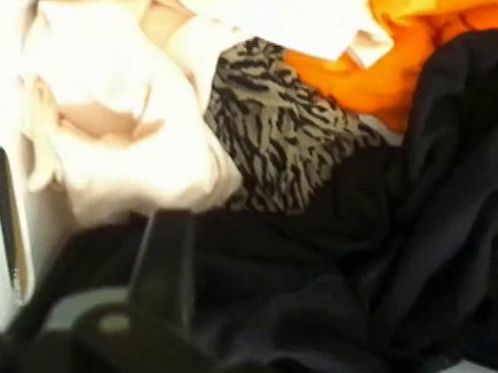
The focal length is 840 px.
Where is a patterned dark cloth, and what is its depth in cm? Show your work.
Pixel: (286, 134)
Opposite edges: (212, 90), (319, 185)
Apparent size = sqrt((319 - 212)**2 + (185 - 90)**2) = 143 px
Physical size ~ 9.0 cm
Depth = focal length * physical size / apparent size = 840 * 9.0 / 143 = 52.9 cm
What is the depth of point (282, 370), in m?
0.44
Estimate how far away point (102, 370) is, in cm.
10.8
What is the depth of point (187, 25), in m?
0.49
